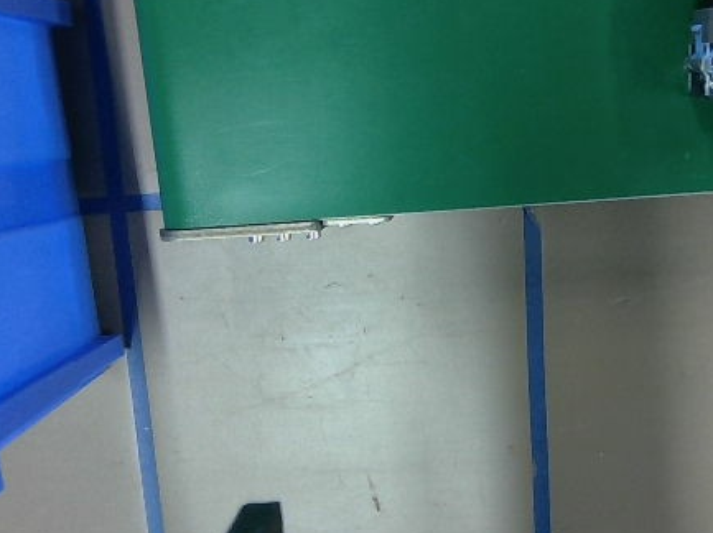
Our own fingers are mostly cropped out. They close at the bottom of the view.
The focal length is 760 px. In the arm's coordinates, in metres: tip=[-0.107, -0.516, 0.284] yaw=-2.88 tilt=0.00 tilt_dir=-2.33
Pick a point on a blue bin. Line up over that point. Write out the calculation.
Blue bin: at (18, 339)
Going straight down, the gripper lands at: (487, 285)
Gap right in the image ≈ -0.228 m
Gap up in the image ≈ -0.008 m
Image right, in the arm's axes = (cos(yaw), sin(yaw)) = (cos(-2.88), sin(-2.88)) = (-0.966, -0.259)
Image up, in the arm's axes = (-sin(yaw), cos(yaw)) = (0.259, -0.966)
Move = gap right × image right + gap up × image up = -0.228 × (-0.966, -0.259) + (-0.008) × (0.259, -0.966) = (0.218, 0.067) m
Target = tip + move = (-0.107, -0.516) + (0.218, 0.067) = (0.111, -0.449) m
Length of the move = √(0.218² + 0.067²) = 0.228 m
Already lined up (within 0.02 m)? 0.228 ≥ 0.02, so no
